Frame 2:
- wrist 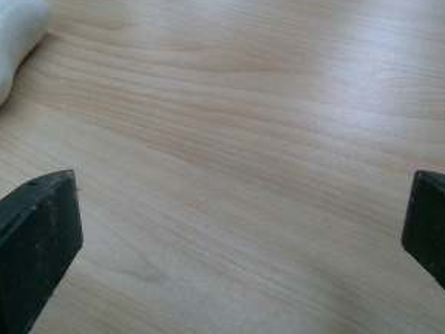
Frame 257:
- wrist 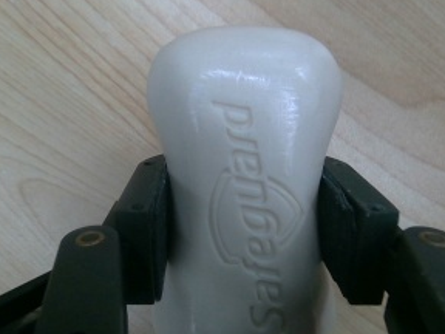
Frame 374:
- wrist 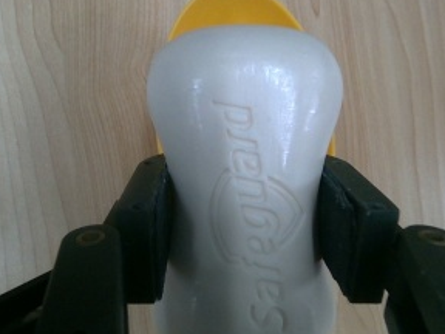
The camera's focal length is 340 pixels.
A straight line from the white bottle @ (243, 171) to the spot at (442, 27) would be 22cm long.
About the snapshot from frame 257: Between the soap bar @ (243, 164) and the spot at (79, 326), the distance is 5cm.
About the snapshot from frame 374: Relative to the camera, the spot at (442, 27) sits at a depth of 22cm.
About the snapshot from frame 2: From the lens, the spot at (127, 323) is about 10cm away.
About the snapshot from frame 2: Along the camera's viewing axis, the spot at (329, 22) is 22cm out.
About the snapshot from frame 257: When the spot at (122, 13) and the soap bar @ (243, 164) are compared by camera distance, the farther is the spot at (122, 13).
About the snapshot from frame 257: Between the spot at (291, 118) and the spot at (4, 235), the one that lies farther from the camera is the spot at (4, 235).
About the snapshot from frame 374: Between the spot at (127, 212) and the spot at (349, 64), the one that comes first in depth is the spot at (127, 212).
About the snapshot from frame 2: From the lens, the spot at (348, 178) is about 14cm away.
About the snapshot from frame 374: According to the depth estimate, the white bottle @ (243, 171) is 8cm from the camera.
